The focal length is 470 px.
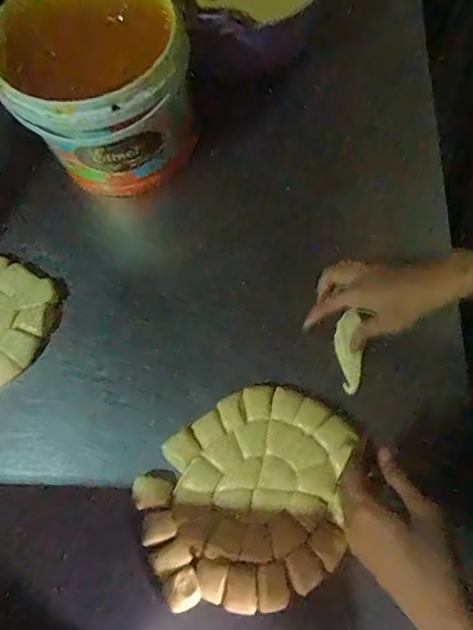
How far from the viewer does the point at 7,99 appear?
557mm

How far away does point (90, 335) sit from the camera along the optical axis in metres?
0.60

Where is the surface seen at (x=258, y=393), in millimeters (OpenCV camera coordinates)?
(25, 91, 539)

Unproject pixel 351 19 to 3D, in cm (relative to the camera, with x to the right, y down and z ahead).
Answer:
(16.1, -41.1, 68.2)

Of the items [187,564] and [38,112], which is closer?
[187,564]

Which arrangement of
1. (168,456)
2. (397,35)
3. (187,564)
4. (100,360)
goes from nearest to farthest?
(187,564) < (168,456) < (100,360) < (397,35)

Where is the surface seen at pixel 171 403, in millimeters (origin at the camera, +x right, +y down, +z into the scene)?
(-78, 108, 570)

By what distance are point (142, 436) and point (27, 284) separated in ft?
0.83

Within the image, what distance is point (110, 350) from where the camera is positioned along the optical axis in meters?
0.60

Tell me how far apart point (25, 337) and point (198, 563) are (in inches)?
13.46

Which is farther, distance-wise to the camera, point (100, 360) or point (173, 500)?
point (100, 360)

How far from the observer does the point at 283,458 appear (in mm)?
501

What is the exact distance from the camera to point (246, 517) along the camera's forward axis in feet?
1.57

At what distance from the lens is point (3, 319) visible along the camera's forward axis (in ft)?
2.01

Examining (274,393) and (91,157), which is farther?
(91,157)

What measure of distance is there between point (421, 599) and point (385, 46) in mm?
708

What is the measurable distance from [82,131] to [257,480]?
434 millimetres

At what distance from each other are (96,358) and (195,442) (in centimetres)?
16.9

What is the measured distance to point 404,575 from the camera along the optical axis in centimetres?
33.6

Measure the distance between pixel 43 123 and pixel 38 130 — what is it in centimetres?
1.9

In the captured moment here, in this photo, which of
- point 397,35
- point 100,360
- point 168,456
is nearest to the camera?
point 168,456

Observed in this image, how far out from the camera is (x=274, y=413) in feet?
1.72

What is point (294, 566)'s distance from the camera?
462 millimetres
